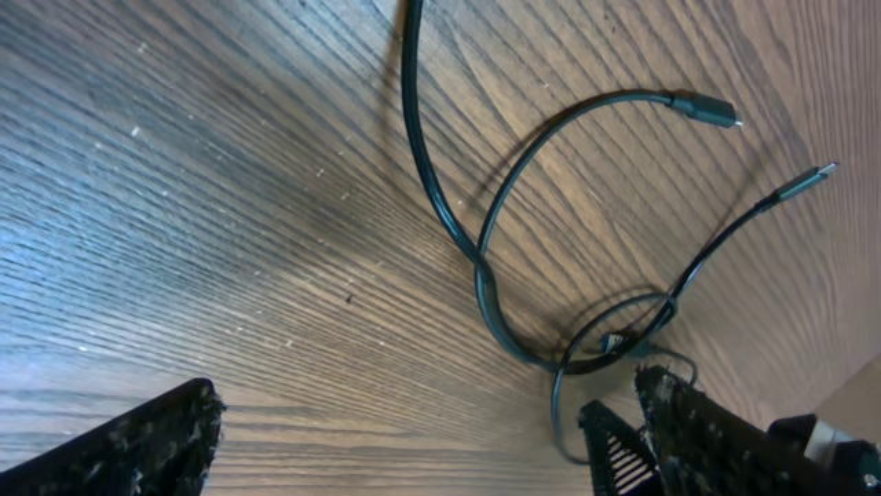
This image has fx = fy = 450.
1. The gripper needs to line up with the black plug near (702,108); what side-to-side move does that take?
right: 12.1 cm
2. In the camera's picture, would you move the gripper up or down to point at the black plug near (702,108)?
up
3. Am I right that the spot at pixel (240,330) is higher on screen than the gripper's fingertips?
yes
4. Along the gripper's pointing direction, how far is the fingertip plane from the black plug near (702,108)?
14.2 cm
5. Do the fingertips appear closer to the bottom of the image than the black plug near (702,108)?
yes
